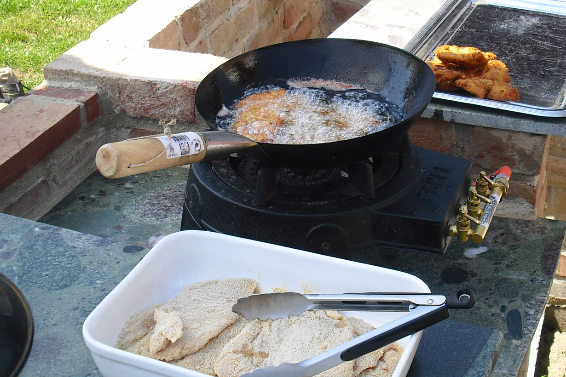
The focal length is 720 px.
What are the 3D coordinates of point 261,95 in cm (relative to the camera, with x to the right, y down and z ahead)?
(-5, -24, 185)

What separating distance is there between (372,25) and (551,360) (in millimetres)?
2285

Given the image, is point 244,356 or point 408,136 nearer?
point 244,356

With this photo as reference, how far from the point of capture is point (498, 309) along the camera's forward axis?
1.64 meters

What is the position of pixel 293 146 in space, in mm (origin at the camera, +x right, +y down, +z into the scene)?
(22, -84, 1437)

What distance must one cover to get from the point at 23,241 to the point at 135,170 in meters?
0.55

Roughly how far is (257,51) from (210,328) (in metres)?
0.87

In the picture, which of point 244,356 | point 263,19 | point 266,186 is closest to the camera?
point 244,356

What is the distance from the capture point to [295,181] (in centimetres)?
166

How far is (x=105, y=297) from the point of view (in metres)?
1.43

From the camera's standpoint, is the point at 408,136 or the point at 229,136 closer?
the point at 229,136

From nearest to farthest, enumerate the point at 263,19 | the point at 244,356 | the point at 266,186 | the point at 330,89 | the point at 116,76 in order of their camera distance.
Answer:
the point at 244,356 < the point at 266,186 < the point at 330,89 < the point at 116,76 < the point at 263,19

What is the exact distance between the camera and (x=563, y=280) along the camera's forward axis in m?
3.68

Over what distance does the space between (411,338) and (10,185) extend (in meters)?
1.39

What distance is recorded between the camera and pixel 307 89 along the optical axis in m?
1.88

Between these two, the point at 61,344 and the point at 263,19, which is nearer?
the point at 61,344

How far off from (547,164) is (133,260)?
237 cm

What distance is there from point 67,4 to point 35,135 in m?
3.95

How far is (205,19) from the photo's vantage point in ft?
10.1

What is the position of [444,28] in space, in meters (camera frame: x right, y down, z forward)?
(0.55, -0.55, 2.41)

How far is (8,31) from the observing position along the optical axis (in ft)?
17.8

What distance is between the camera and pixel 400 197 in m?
1.64

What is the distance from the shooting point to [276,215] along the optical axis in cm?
158
